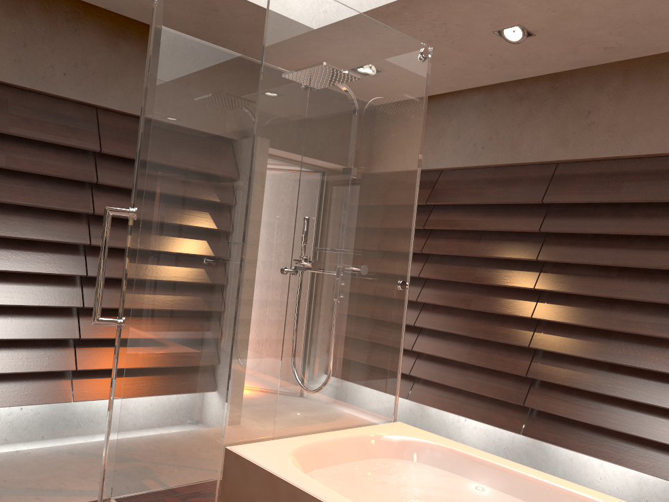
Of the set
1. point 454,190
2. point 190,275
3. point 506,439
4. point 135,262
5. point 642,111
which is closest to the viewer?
point 135,262

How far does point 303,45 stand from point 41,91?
202 cm

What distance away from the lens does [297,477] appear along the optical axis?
6.12 feet

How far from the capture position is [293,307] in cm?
229

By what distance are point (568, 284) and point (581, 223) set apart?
1.26ft

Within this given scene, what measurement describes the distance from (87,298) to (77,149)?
0.91 metres

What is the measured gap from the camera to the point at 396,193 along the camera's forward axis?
2.64 m

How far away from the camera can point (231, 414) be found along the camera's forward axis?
2132 millimetres

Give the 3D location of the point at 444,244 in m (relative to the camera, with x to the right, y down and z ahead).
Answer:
(0.83, -0.05, 4.53)

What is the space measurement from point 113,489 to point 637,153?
133 inches

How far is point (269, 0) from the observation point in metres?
2.15

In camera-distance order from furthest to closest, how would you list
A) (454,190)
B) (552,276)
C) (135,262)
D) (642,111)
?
(454,190) > (552,276) > (642,111) > (135,262)

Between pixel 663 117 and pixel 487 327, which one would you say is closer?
pixel 663 117

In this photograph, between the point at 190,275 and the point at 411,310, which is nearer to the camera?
the point at 190,275

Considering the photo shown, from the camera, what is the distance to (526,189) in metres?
4.07

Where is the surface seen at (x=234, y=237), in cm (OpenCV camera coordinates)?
(-52, -7, 313)

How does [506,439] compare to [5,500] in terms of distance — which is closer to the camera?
[5,500]

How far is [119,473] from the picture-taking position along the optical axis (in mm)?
2788

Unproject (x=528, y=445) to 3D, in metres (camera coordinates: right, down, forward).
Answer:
(1.30, 1.30, 4.04)

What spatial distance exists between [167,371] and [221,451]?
91 centimetres

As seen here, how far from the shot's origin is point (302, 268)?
2.31m

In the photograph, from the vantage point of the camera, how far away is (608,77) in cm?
375

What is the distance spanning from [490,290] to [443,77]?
151 centimetres
